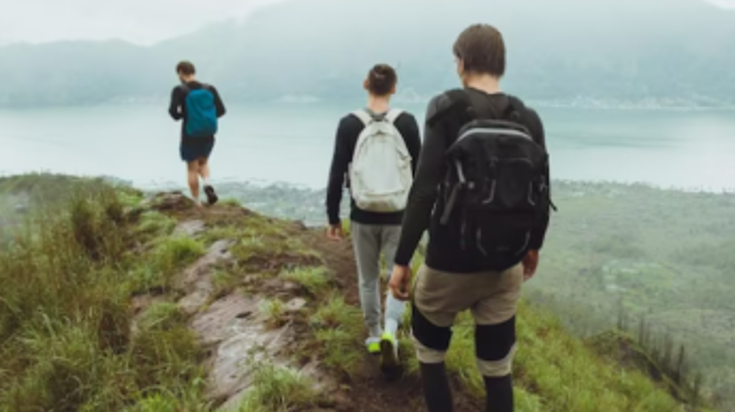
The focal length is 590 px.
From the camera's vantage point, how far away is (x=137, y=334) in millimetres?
5123

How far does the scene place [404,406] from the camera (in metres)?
4.00

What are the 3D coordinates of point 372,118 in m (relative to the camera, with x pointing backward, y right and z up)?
(-4.02, 0.06, 0.59)

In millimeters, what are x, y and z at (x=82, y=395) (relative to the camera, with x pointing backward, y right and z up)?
(-4565, -1842, -1269)

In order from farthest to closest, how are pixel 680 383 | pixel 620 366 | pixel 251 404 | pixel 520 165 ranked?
pixel 680 383, pixel 620 366, pixel 251 404, pixel 520 165

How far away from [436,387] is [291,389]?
1324 millimetres

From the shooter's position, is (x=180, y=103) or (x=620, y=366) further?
(x=620, y=366)

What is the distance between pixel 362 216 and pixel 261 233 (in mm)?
3607

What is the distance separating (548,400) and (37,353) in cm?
418

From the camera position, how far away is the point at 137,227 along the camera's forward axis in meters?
8.18

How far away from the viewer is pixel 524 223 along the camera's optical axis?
8.06ft

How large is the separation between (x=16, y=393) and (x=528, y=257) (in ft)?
11.8

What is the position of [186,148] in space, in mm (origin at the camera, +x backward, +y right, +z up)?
(-8859, -2384, 817)

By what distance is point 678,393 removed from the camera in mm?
14402

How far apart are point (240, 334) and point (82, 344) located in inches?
41.5

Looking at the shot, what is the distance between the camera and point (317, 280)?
5.96m

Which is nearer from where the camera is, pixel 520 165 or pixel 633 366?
pixel 520 165

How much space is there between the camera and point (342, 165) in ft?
13.7

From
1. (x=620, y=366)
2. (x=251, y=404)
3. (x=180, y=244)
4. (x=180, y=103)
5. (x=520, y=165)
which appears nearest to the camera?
(x=520, y=165)

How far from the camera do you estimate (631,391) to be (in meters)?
10.2

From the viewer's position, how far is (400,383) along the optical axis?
429 cm

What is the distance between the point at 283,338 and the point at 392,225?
56.9 inches
